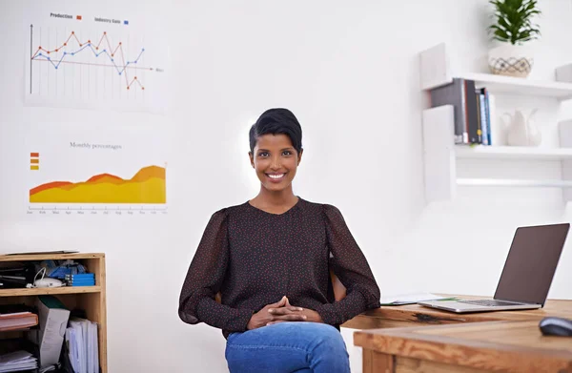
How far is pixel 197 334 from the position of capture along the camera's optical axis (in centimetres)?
283

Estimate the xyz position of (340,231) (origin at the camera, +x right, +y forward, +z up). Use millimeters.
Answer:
(176, 2232, -144)

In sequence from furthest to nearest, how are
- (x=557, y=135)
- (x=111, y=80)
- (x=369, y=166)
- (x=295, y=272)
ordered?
(x=557, y=135), (x=369, y=166), (x=111, y=80), (x=295, y=272)

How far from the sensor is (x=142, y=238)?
2760 mm

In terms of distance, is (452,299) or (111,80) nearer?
(452,299)

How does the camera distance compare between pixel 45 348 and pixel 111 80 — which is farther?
pixel 111 80

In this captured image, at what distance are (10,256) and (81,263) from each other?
291mm

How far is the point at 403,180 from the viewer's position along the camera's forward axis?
134 inches

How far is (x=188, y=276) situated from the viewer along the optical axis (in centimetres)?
210

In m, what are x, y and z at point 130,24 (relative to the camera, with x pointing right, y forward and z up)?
(-0.63, 2.83, 0.66)

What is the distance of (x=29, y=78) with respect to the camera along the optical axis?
8.65 ft

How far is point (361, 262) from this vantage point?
2.20m

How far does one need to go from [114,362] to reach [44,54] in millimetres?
1207

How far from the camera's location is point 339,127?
10.6 feet

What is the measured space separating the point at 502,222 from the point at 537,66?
92 centimetres

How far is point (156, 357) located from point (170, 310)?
19 centimetres

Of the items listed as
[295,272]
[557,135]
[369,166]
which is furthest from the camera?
[557,135]

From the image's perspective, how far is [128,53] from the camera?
2.81 meters

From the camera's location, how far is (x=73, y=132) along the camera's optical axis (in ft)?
8.82

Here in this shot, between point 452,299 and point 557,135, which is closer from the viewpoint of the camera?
point 452,299

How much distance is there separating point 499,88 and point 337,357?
2.33m

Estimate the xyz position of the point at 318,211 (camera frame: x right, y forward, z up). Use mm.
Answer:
(107, 2268, -81)

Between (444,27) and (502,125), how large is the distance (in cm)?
60
